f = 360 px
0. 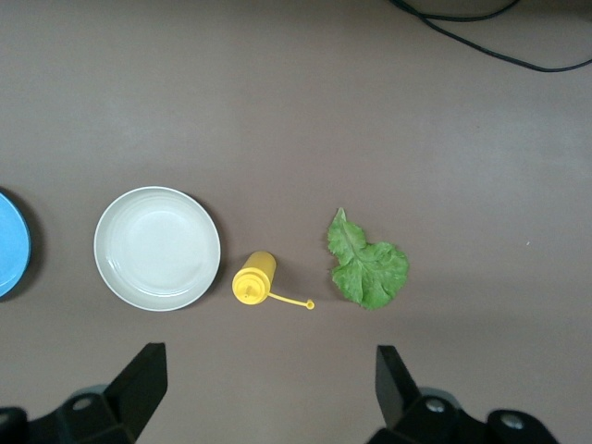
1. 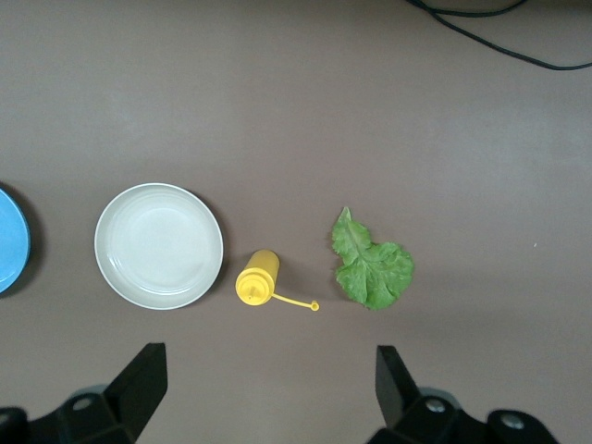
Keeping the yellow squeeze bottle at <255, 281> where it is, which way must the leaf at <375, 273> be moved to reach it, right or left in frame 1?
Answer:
Left.
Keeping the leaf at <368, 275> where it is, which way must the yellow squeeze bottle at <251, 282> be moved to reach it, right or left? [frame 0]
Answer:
Right.
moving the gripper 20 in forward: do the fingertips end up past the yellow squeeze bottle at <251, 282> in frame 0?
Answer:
Yep.
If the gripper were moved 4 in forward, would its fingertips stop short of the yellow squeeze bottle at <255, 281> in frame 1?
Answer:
Yep.
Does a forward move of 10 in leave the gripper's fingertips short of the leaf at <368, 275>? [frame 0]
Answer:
Yep.
